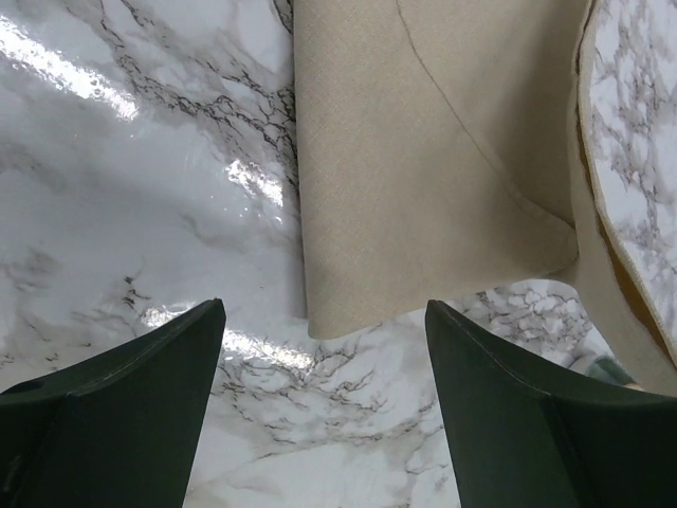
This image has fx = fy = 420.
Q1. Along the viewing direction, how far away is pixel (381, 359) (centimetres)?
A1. 29.1

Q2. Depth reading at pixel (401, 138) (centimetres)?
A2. 24.2

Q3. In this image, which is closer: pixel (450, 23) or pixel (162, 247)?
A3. pixel (162, 247)

